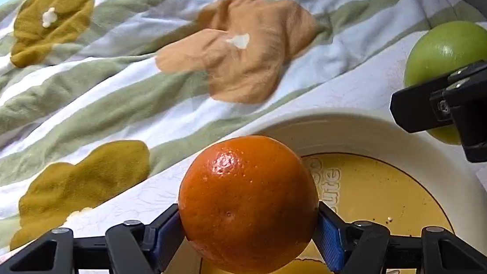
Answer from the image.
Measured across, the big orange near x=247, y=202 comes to 5.4 cm.
